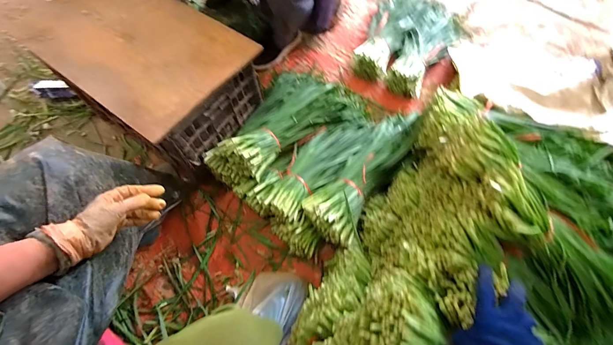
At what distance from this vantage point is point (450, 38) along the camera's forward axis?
109.0cm

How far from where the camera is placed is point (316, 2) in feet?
2.627

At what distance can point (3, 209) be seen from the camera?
392mm

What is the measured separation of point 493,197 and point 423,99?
0.607 m

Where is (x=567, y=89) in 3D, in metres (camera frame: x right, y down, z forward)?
(0.888, -0.282, 0.997)

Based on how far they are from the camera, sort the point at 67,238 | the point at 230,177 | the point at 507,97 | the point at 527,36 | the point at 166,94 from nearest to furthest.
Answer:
1. the point at 67,238
2. the point at 166,94
3. the point at 230,177
4. the point at 507,97
5. the point at 527,36

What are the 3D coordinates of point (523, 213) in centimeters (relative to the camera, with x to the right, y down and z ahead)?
(34.0, 6.5, 46.0)

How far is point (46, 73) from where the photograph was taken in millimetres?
1058

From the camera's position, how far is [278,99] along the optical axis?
90.1 centimetres

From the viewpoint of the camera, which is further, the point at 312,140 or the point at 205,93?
the point at 312,140

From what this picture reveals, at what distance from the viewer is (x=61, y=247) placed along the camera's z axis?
0.389 meters

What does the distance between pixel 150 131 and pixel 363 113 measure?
598 millimetres

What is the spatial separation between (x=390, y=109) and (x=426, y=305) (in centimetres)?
70.8

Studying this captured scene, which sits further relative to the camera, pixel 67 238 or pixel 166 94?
pixel 166 94

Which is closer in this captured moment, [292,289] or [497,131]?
[497,131]

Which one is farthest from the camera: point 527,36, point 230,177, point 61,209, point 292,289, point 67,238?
point 527,36

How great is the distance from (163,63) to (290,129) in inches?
13.40

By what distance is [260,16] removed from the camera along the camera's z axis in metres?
1.169

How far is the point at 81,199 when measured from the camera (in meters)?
0.459

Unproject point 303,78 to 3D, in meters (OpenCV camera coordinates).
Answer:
(-0.010, -0.313, 0.977)

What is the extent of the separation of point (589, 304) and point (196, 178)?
3.066ft

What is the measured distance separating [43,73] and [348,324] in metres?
1.310

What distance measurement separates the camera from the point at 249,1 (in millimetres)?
1169
